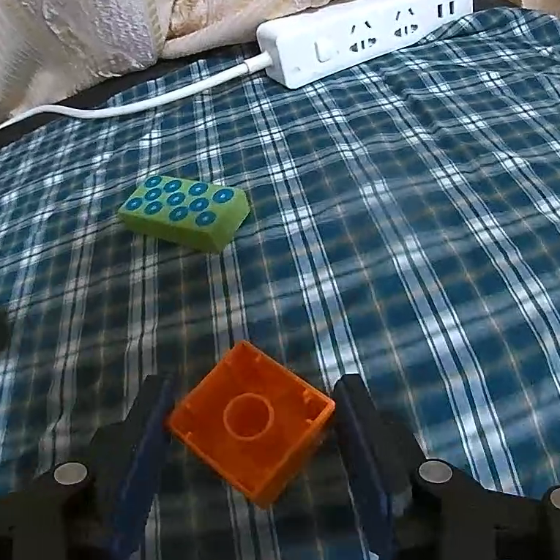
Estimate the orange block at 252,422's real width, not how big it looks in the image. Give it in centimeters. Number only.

3.5

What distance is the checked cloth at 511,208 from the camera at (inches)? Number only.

7.0

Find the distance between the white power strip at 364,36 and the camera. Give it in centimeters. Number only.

28.4

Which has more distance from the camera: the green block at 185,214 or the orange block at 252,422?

green block

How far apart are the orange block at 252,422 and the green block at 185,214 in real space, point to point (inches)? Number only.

4.7

